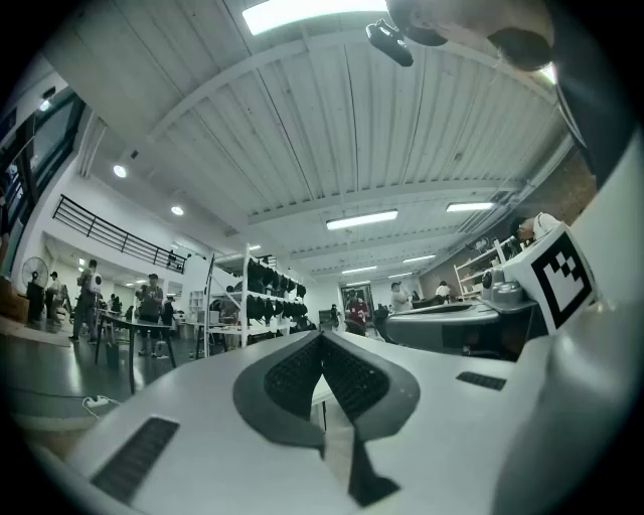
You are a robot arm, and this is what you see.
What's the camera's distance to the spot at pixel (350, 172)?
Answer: 1.98 meters
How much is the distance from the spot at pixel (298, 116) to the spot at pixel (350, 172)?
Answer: 1.04 meters
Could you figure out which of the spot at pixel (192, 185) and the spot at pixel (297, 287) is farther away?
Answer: The spot at pixel (297, 287)
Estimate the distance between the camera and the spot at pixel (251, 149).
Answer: 1.48 meters
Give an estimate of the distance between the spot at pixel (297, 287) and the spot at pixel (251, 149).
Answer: 2.55 meters
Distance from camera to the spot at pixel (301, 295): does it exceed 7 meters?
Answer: No
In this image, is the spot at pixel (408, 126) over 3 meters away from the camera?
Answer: No
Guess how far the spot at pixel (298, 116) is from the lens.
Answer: 1.21 meters
